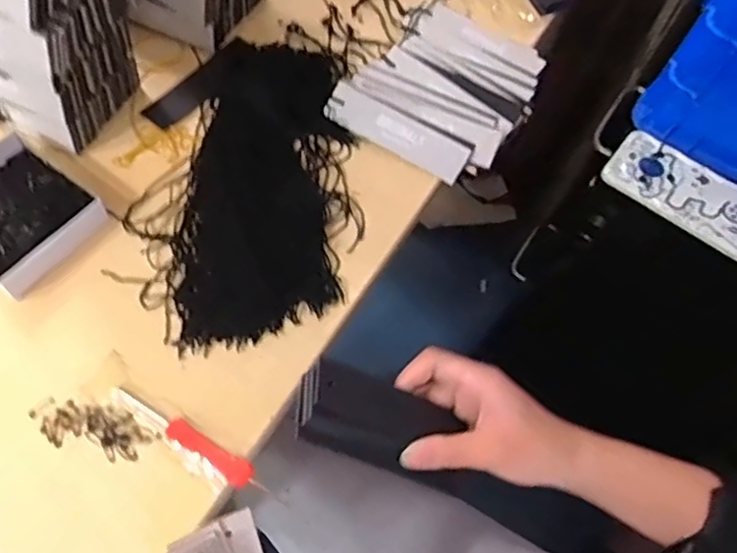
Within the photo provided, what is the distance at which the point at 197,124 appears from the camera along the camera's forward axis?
0.523 meters

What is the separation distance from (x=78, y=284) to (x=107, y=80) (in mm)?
176

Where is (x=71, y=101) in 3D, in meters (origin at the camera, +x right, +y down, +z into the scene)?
(-0.230, -0.135, 0.462)

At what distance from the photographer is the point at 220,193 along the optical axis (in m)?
0.481

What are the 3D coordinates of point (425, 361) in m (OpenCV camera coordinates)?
(0.036, 0.056, 0.414)

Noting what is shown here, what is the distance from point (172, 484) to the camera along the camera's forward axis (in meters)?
0.392

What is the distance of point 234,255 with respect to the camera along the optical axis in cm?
46.1

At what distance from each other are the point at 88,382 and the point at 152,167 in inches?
7.31

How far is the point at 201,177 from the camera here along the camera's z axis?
1.608 feet

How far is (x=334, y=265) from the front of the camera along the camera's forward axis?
1.573 feet

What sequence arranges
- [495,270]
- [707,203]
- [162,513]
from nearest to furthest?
1. [162,513]
2. [707,203]
3. [495,270]

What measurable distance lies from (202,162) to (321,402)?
0.236 meters

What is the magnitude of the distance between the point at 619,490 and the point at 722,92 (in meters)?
0.420

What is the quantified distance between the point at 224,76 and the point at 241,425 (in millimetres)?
302

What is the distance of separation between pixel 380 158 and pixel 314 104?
7.5 cm

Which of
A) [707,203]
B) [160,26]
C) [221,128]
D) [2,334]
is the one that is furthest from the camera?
[707,203]

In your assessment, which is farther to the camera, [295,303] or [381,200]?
[381,200]

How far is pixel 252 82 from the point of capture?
0.516 meters

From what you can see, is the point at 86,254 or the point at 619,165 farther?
the point at 619,165

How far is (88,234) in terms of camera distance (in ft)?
1.513

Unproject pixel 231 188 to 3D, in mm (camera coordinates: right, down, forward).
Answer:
(-108, -69, 480)

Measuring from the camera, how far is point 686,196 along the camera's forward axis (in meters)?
0.660

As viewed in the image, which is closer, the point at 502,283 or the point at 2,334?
the point at 2,334
